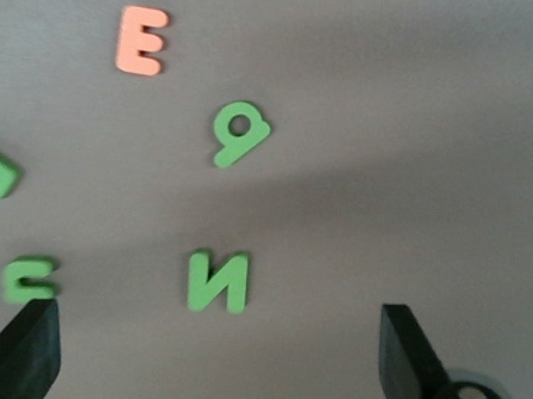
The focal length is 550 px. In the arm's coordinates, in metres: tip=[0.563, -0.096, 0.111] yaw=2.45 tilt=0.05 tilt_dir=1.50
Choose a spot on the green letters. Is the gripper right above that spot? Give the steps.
Green letters: pixel (217, 283)
Going straight down, the gripper lands at: (228, 214)
Gap right in the image ≈ -0.007 m
Gap up in the image ≈ -0.036 m
Image right, in the arm's axes = (cos(yaw), sin(yaw)) = (cos(2.45), sin(2.45)) = (-0.770, 0.638)
Image up, in the arm's axes = (-sin(yaw), cos(yaw)) = (-0.638, -0.770)
Move = gap right × image right + gap up × image up = -0.007 × (-0.770, 0.638) + (-0.036) × (-0.638, -0.770) = (0.028, 0.023) m
Goal = tip + move = (0.563, -0.096) + (0.028, 0.023) = (0.591, -0.073) m
Distance to move = √(0.028² + 0.023²) = 0.036 m
Lined up (within 0.02 m)? 0.036 ≥ 0.02, so no
